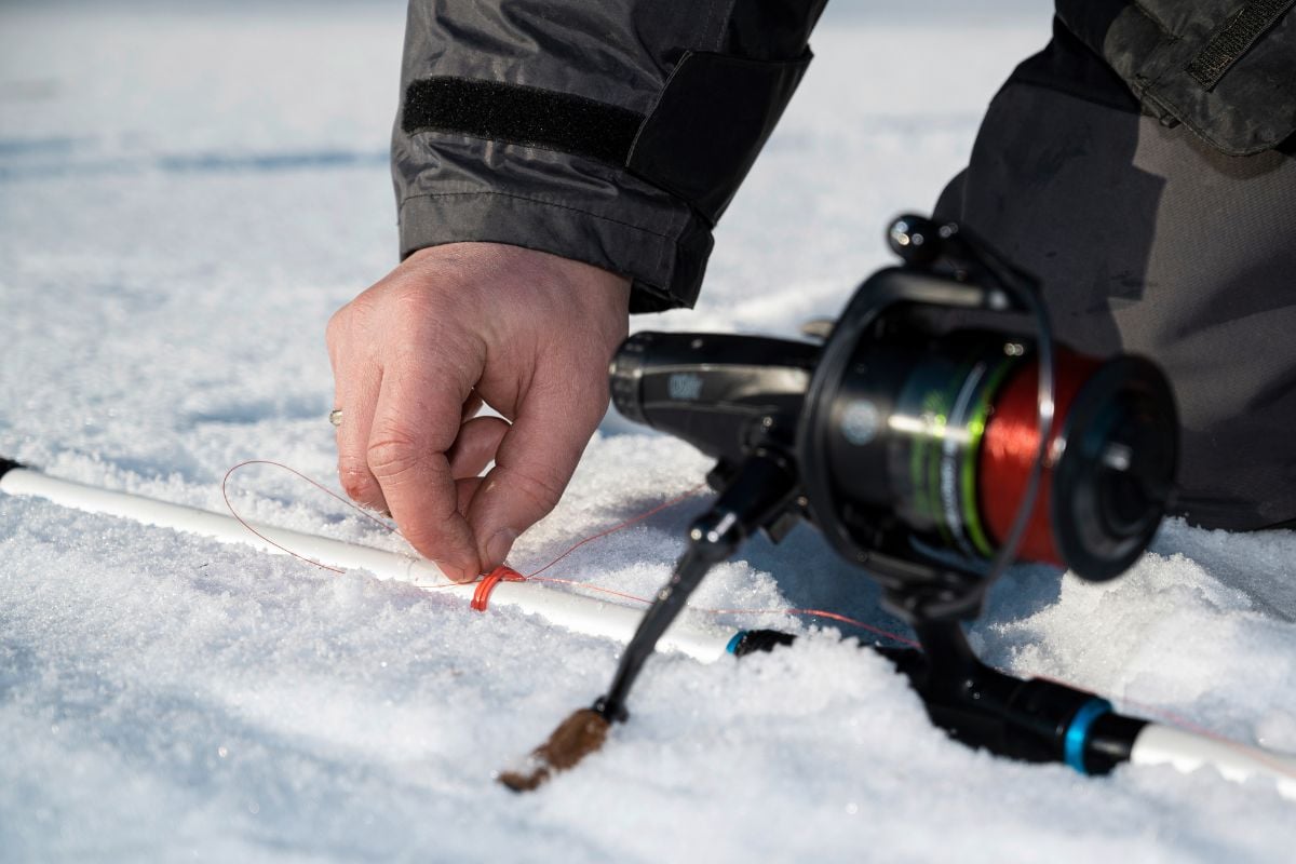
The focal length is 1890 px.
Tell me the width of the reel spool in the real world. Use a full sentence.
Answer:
The reel spool measures 47 millimetres across.
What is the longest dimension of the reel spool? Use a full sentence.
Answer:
From one end to the other, the reel spool is roughly 78 millimetres.
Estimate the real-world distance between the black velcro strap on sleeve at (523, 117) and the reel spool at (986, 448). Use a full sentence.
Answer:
From the black velcro strap on sleeve at (523, 117) to the reel spool at (986, 448) it is 213 millimetres.
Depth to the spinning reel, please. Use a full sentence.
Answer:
The spinning reel lies at roughly 405 millimetres from the camera.
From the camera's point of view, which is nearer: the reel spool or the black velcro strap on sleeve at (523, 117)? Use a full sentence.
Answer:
Of the reel spool and the black velcro strap on sleeve at (523, 117), the camera is closer to the reel spool.
